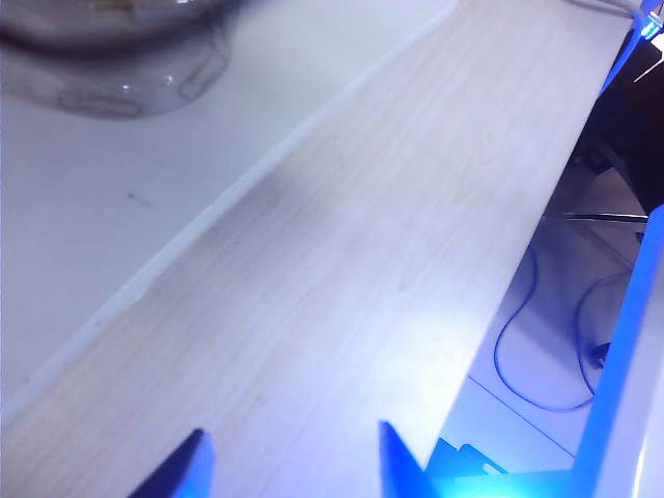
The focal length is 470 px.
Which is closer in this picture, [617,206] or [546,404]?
[546,404]

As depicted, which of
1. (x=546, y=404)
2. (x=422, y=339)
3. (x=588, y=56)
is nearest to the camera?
(x=422, y=339)

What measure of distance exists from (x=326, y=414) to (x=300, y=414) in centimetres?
1.3

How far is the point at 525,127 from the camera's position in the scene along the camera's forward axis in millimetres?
346

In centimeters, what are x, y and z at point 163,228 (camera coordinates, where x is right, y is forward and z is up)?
(-6.6, 17.5, 0.8)

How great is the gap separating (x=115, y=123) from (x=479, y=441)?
40.37 inches

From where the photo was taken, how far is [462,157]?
0.316 m

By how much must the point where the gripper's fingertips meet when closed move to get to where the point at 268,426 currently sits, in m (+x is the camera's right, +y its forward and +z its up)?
(-0.024, 0.124, -0.044)

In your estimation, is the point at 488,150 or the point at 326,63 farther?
the point at 488,150

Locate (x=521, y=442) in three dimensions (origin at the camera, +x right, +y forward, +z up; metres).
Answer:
(0.399, 1.047, -0.425)

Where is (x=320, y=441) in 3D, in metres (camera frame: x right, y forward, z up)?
(-0.010, 0.225, -0.091)

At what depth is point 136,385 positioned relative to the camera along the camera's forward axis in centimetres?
20.7

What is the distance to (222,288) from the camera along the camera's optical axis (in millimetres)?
234

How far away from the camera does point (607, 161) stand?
54.51 inches

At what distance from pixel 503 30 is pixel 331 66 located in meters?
0.216

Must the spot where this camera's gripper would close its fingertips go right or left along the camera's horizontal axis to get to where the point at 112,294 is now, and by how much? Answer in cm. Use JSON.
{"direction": "left", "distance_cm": 6.9}

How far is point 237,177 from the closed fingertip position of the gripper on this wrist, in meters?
0.123

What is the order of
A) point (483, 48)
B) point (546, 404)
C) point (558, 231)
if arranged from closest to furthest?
point (483, 48) → point (546, 404) → point (558, 231)

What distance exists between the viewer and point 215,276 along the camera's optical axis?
235 mm

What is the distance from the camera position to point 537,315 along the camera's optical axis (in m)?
1.181

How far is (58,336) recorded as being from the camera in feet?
0.501

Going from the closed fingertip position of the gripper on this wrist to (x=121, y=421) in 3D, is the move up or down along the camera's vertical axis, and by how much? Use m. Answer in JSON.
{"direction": "down", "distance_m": 0.035}

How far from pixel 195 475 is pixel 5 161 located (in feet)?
0.457

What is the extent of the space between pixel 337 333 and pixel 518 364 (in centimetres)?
98.9

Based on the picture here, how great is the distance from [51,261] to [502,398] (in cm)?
107.3

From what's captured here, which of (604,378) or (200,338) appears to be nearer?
(200,338)

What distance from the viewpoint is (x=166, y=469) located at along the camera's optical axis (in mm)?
82
